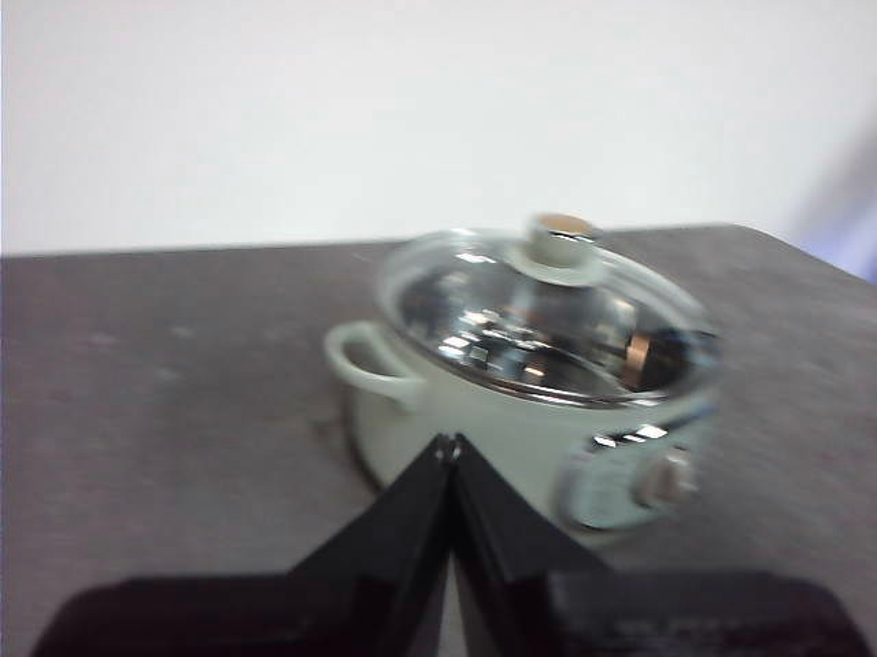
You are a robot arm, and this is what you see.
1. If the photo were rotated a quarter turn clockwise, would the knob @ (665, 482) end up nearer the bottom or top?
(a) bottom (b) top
a
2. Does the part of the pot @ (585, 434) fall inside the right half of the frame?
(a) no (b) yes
b
